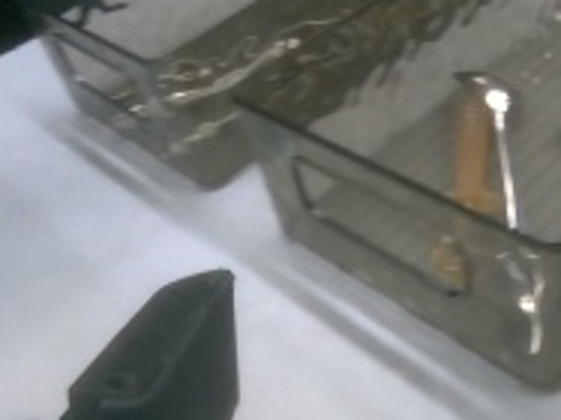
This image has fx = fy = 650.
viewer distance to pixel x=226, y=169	35.0 cm
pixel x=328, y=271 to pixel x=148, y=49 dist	24.9 cm
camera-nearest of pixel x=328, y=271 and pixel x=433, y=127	pixel x=328, y=271
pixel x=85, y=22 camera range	43.1 cm
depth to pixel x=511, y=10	36.6 cm
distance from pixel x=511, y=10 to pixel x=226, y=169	18.4 cm
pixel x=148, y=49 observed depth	46.6 cm
